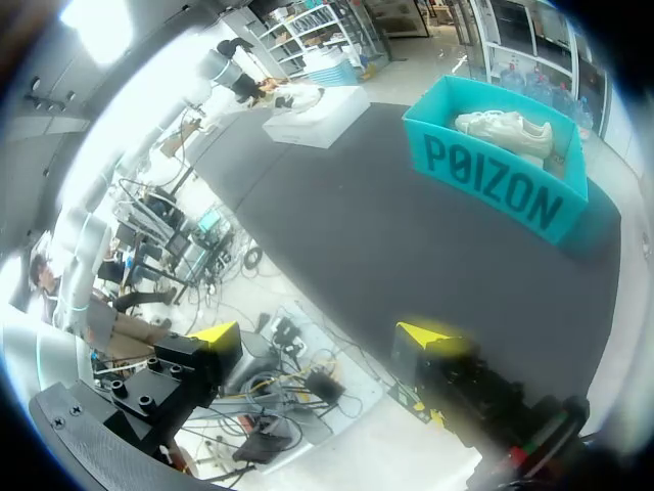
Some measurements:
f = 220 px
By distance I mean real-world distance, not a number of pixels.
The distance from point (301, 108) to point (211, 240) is one hundred seventy-nine centimetres.
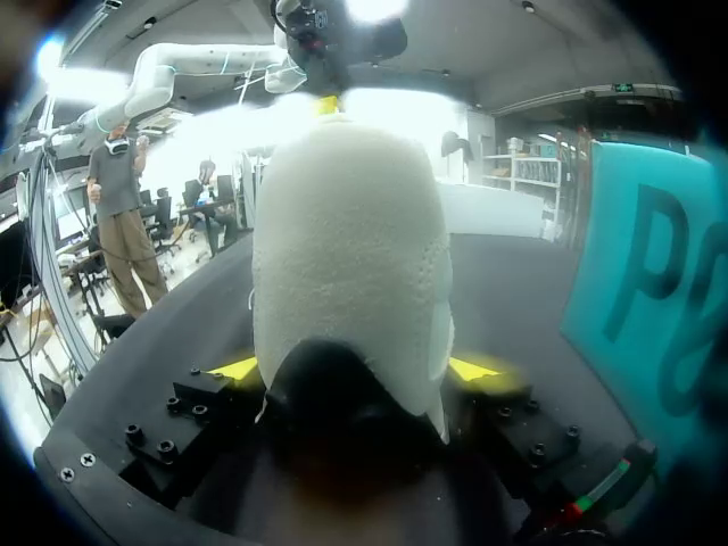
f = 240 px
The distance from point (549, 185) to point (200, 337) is three hundred seventy-nine centimetres.
